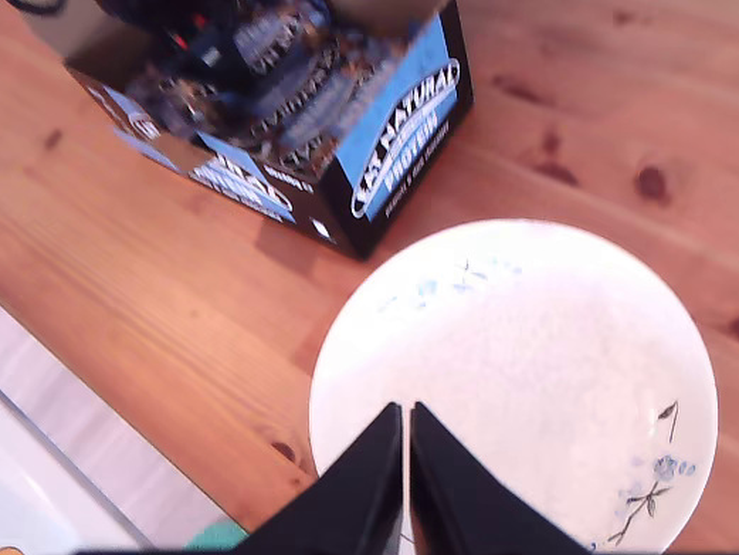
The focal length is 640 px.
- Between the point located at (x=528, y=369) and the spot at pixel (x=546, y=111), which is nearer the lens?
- The point located at (x=528, y=369).
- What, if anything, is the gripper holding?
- Nothing
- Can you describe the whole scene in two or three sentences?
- A white plate with a blue floral pattern lies on a wooden surface with visible knots. Behind it is an open Eat Natural Protein box with wrapped items inside. Dark gripper fingers reach in from the bottom edge, and part of a white object shows at the lower left.
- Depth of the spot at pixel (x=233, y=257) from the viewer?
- ~44.6 cm.
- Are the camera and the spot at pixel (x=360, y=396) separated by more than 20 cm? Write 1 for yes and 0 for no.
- 1
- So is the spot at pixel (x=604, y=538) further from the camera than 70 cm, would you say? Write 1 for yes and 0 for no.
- 0
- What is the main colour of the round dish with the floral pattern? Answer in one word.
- White
